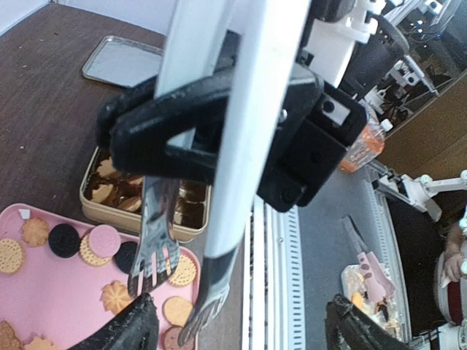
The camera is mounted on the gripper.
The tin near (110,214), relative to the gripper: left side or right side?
I'd say left.
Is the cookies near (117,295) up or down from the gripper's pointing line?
It's down.
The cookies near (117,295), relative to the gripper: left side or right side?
I'd say left.
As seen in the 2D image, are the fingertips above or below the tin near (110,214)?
The fingertips appear below the tin near (110,214) in the 2D image.
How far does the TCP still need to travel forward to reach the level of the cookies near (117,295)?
Something like 0.123 meters.
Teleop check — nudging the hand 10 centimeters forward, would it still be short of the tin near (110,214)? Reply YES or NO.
YES
